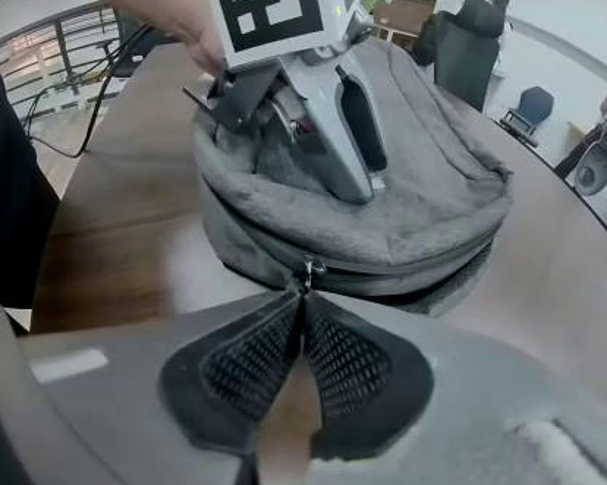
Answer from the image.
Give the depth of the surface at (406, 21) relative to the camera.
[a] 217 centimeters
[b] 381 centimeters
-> [a] 217 centimeters
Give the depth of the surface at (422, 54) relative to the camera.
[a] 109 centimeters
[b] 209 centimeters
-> [b] 209 centimeters
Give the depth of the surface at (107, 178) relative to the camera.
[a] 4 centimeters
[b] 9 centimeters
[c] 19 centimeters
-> [c] 19 centimeters
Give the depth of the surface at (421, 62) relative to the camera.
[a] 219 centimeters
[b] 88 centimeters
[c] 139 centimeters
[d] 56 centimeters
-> [a] 219 centimeters
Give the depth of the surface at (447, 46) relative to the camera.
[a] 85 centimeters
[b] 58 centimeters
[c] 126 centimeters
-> [b] 58 centimeters
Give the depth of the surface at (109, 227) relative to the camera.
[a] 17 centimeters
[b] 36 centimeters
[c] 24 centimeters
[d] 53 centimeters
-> [a] 17 centimeters
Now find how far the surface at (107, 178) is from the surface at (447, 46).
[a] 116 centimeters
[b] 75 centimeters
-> [a] 116 centimeters
